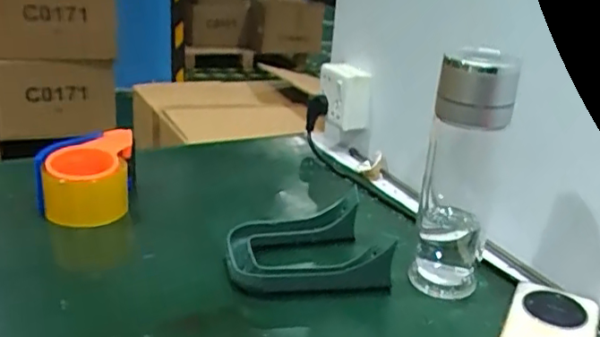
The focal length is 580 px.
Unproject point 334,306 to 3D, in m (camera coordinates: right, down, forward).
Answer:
(0.034, 0.134, 0.568)

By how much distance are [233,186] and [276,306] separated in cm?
28.9

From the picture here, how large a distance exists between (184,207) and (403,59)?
454 millimetres

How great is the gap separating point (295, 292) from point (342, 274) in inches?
2.03

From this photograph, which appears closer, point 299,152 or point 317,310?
point 317,310

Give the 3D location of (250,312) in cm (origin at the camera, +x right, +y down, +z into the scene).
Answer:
(-4.8, 13.8, 56.1)

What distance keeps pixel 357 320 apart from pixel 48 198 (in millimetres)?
396

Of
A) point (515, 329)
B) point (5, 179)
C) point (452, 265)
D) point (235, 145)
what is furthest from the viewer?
point (235, 145)

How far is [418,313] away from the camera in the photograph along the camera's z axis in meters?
0.561

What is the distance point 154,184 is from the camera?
82.7 centimetres

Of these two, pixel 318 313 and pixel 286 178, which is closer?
pixel 318 313

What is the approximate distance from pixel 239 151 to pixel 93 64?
1672 mm

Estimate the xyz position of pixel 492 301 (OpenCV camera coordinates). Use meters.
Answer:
(0.190, 0.131, 0.576)

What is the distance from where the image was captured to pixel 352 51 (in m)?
0.971

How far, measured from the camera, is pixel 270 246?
642mm

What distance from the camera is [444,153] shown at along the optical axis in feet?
1.885

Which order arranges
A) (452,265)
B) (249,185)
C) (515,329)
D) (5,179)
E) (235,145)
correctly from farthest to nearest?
1. (235,145)
2. (249,185)
3. (5,179)
4. (452,265)
5. (515,329)

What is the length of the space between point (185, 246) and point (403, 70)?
513mm

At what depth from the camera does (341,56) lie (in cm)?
99.0

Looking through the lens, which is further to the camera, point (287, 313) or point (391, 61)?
point (391, 61)

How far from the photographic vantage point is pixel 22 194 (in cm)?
71.1

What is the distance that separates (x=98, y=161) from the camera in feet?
2.282

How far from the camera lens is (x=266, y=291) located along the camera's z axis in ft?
1.845
